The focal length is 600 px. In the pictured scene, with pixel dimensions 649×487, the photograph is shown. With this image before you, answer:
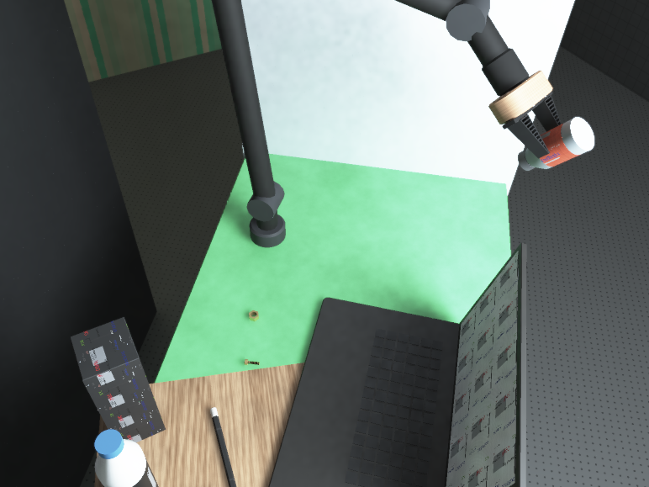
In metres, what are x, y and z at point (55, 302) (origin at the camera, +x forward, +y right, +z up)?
(1.278, -0.578, -0.126)

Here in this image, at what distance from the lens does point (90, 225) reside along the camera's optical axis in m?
1.387

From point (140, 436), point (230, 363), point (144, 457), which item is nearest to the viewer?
point (144, 457)

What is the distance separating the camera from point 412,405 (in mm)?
904

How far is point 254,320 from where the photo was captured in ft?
3.330

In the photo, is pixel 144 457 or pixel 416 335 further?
pixel 416 335

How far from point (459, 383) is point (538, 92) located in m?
0.433

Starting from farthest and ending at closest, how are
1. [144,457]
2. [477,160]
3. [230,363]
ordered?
[477,160], [230,363], [144,457]

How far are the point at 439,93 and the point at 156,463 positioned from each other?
2.666 ft

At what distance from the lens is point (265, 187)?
1042 mm

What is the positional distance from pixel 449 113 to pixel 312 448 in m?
0.689

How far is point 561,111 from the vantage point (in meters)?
2.714

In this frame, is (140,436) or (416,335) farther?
(416,335)

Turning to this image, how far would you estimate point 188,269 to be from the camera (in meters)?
2.021

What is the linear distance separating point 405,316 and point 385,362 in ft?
0.330

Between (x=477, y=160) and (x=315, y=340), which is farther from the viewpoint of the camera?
(x=477, y=160)

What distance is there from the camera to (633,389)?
175.9 centimetres

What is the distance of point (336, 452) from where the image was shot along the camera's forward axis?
852 millimetres

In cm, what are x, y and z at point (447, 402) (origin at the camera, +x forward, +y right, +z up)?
(91.1, 18.7, -24.2)

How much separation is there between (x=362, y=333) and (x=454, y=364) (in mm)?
155

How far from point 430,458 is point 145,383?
409 millimetres

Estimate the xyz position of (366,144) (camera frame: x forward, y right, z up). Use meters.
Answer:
(1.265, 0.088, 0.209)

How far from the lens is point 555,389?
1750 mm
